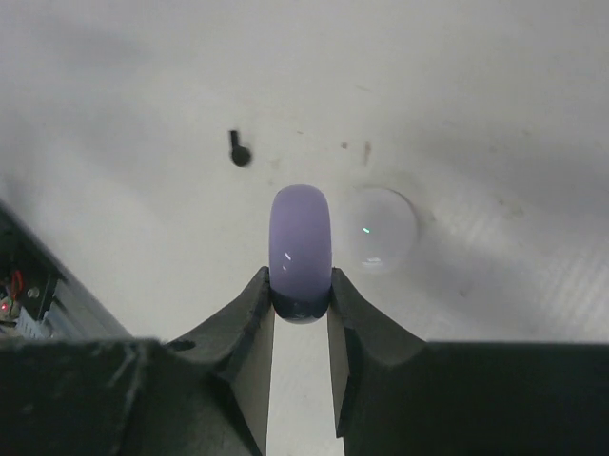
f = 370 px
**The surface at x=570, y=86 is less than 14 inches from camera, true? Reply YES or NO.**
YES

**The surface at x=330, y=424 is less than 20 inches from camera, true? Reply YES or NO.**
YES

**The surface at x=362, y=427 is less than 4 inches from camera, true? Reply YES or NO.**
YES

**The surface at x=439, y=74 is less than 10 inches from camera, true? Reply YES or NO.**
YES

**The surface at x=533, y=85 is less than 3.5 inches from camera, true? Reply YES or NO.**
NO

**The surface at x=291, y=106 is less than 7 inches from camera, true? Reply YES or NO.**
NO

